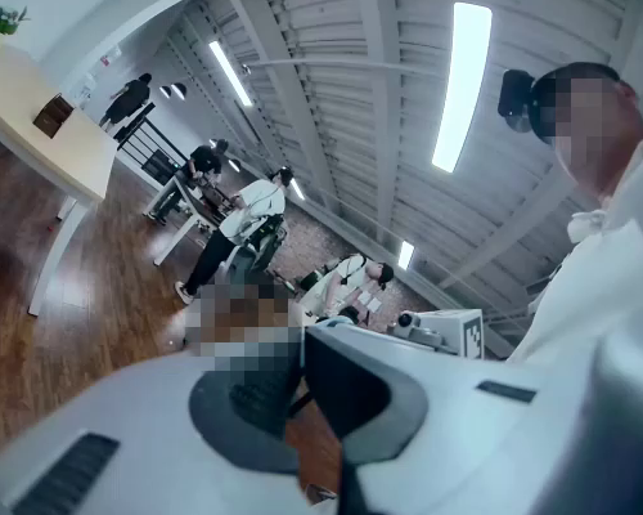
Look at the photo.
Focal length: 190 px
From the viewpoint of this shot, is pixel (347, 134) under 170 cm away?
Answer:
No.
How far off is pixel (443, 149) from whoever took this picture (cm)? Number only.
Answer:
114.8
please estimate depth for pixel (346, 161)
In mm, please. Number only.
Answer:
3172
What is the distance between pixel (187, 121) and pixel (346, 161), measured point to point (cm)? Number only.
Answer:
425.8
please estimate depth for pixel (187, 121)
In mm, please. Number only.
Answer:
3523
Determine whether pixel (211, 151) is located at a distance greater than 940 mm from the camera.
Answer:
Yes.
